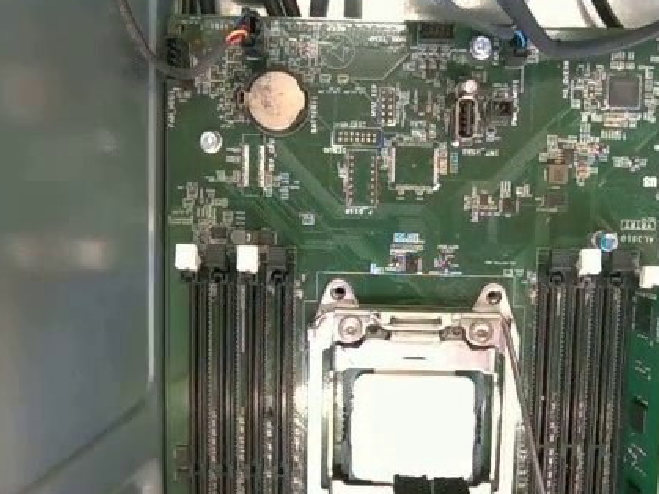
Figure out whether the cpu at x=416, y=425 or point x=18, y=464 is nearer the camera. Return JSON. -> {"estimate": "point x=18, y=464"}
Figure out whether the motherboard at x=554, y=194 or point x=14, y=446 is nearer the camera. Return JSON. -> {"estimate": "point x=14, y=446"}
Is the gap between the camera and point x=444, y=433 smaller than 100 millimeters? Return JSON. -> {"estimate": false}
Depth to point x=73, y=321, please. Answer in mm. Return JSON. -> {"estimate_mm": 175}
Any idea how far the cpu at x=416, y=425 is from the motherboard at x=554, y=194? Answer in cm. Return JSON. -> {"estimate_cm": 9.7}
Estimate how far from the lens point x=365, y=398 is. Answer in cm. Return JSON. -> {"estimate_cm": 22.0}
